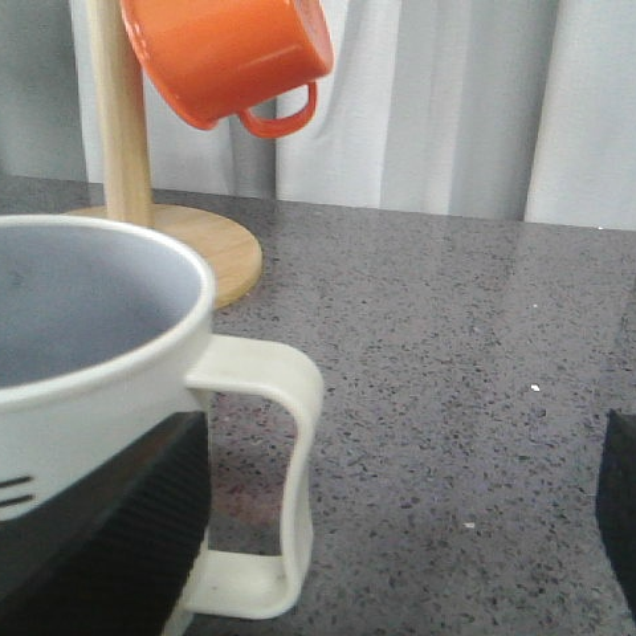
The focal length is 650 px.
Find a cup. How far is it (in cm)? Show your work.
Location: (216, 56)
Endpoints: (145, 68), (330, 68)
Span in pixels = 330 - 145 = 185 px
Real span ≈ 7.8 cm
Distance = focal length * real span / span in pixels = 650 * 7.8 / 185 = 27.4 cm
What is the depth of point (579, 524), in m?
0.226
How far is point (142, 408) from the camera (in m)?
0.127
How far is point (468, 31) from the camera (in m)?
0.425
